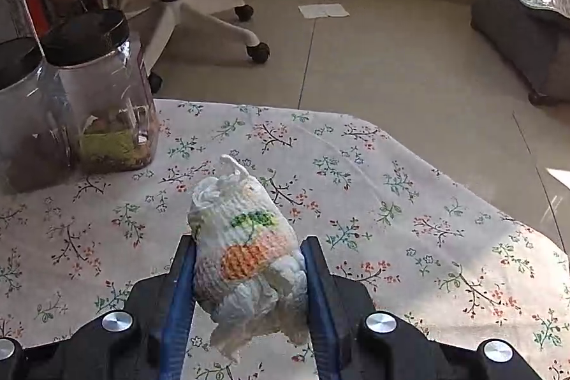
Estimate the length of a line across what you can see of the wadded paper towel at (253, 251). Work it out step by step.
True size ≈ 3.0 cm
Opposite edges: (196, 261), (299, 244)
Size in the image = √((299 - 196)² + (261 - 244)²) = 104 px
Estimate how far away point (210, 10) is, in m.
1.202
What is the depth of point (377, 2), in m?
1.436
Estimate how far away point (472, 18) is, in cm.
127.0
